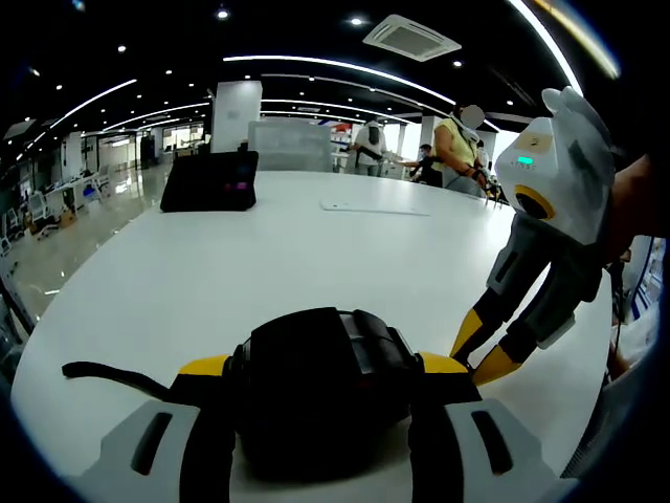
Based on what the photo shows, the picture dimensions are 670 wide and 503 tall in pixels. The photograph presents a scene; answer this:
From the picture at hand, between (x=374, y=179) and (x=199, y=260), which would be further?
(x=374, y=179)

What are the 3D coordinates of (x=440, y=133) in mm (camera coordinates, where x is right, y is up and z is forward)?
(743, 814, 1193)

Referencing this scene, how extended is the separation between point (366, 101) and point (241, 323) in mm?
6669

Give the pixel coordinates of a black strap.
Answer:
(115,377)

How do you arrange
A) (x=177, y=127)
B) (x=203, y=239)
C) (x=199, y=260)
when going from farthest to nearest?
(x=177, y=127)
(x=203, y=239)
(x=199, y=260)

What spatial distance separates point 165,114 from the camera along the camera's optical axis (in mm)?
3906

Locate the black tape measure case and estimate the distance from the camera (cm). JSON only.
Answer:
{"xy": [319, 385], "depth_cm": 6.6}

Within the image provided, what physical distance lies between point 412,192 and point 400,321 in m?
0.787

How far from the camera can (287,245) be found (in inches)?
12.55

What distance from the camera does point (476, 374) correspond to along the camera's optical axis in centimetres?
11.7

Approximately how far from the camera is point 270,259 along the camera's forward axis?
0.918 feet

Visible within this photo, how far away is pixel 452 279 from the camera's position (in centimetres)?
28.0

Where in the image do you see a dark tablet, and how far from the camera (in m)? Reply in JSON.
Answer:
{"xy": [209, 180], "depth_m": 0.426}

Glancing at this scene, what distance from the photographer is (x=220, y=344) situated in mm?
155

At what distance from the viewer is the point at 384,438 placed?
0.101m

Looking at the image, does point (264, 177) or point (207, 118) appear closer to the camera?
point (264, 177)

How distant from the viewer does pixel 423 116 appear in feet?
16.845

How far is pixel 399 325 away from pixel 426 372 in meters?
0.123

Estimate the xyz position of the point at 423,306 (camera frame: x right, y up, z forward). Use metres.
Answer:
(0.103, -0.056, 0.224)

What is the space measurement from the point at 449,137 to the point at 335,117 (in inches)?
195.44

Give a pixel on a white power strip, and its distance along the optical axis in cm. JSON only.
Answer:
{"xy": [375, 208], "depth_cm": 55.0}
